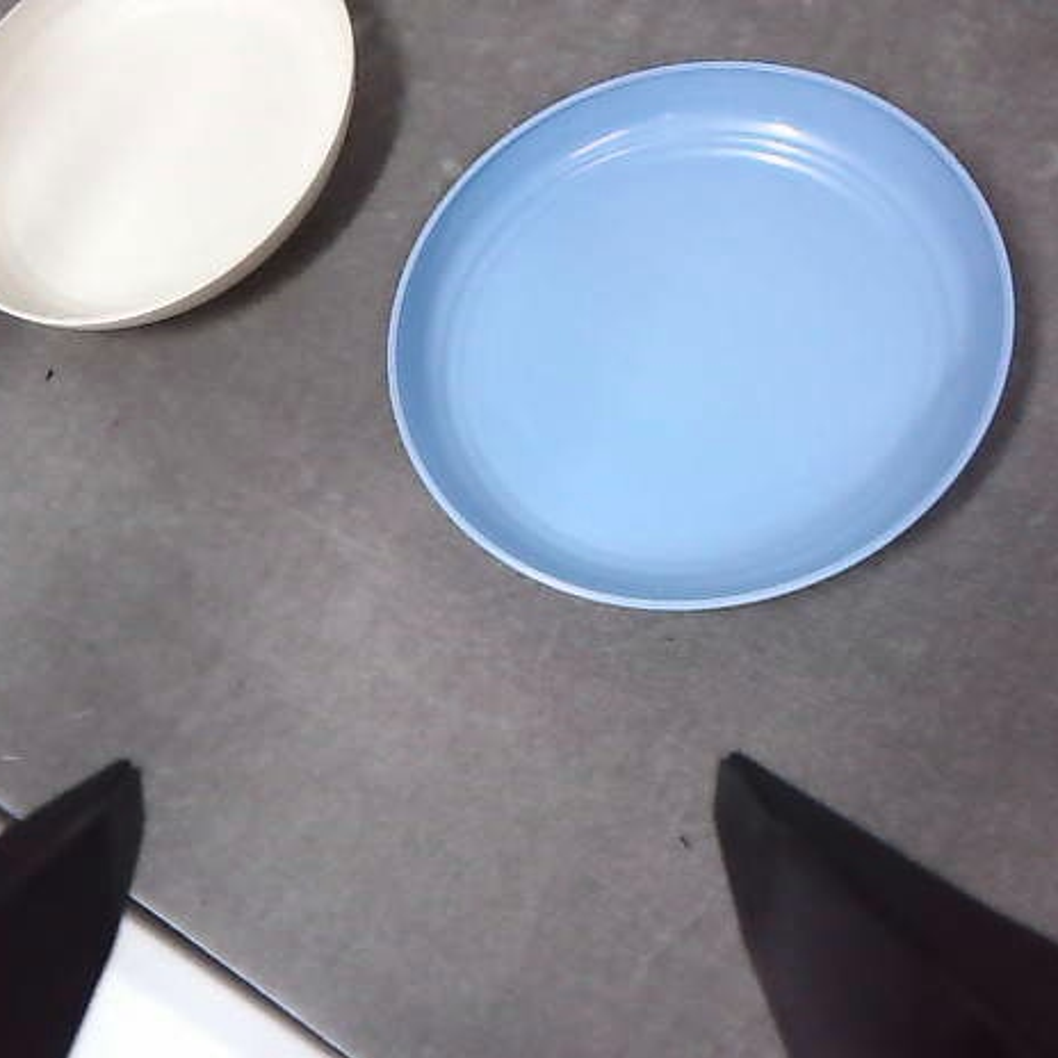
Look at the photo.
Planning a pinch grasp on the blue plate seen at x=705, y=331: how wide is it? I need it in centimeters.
20.1 cm
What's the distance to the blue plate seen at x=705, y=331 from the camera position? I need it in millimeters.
362 mm
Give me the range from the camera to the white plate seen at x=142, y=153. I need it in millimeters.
453 mm
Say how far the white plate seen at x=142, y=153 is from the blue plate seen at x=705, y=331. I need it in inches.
10.2 in
